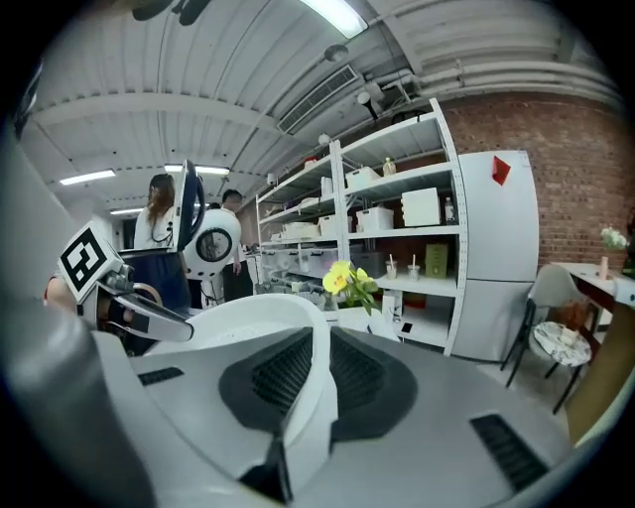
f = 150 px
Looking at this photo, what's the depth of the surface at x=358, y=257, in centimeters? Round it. 132 centimeters
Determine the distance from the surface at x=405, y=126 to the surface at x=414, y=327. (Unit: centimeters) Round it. 160 centimeters
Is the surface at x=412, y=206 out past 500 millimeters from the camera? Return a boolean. true
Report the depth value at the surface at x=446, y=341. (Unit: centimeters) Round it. 81 centimeters
